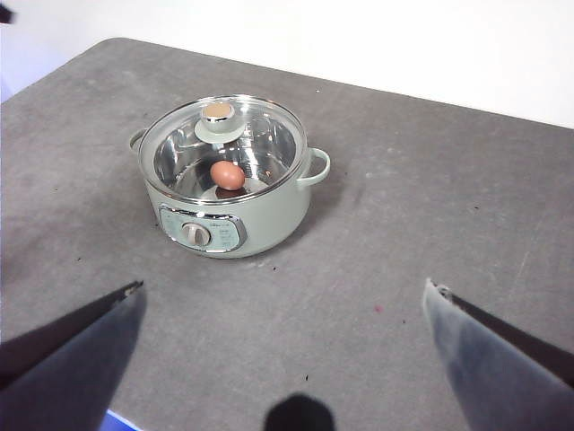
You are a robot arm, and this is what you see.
[request] Does the pot at <206, 125> lie on the left-hand or right-hand side of the gripper?
[reply] Left.
[request] Does the knob at <198, 235> lie on the left-hand or right-hand side of the gripper?
[reply] Left.
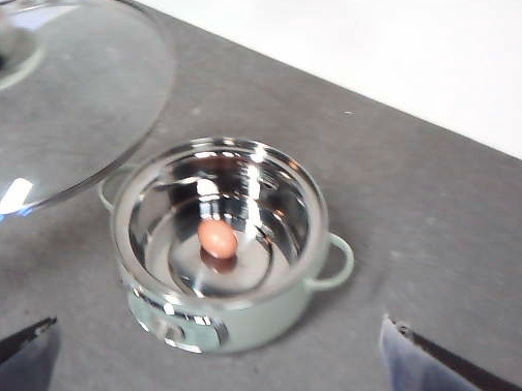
[request] Does the pot at <203, 303> lie on the left-hand or right-hand side of the gripper?
[reply] Left.
[request] Does the egg at <216, 236> lie on the left-hand or right-hand side of the gripper?
[reply] Left.
